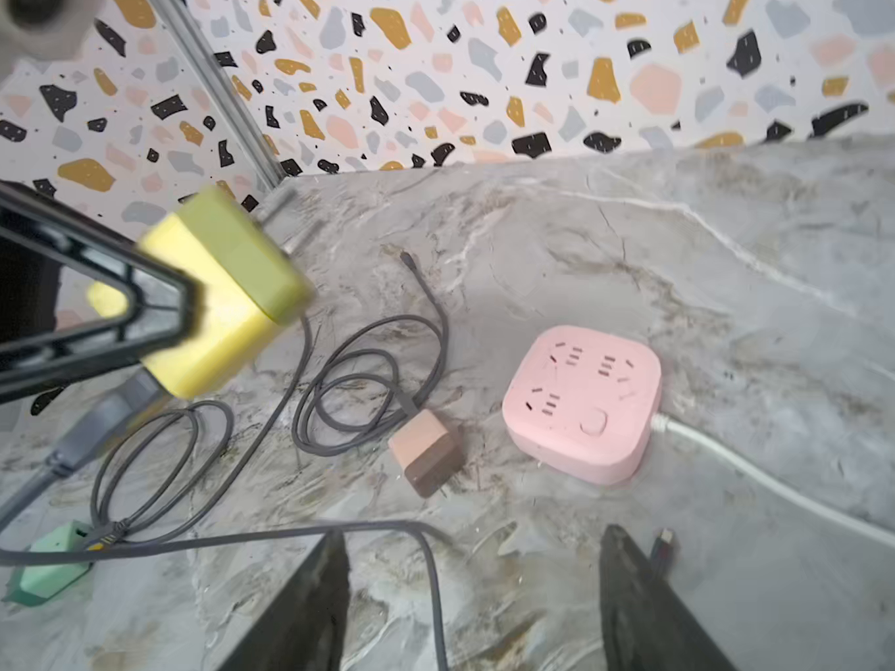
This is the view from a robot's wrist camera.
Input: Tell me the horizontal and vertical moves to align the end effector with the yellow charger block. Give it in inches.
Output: 2.4 left; 1.4 up
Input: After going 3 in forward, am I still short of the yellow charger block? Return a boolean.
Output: False
